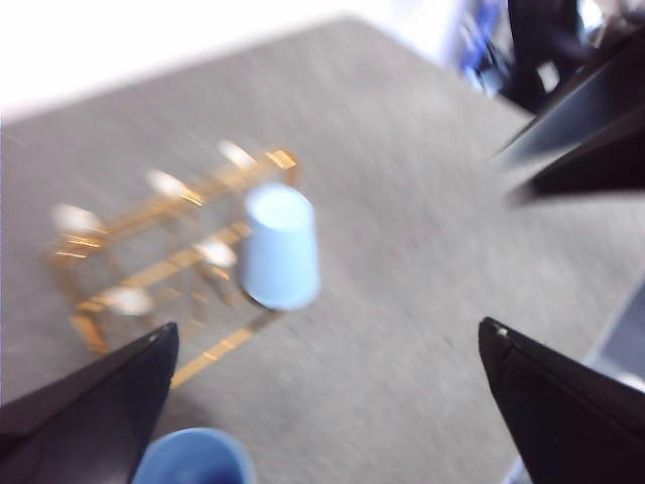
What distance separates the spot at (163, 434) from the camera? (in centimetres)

I'd estimate 42.9 centimetres.

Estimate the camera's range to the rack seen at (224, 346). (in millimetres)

The camera is 492 millimetres from the rack seen at (224, 346).

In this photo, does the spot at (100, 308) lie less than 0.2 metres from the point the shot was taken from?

No.

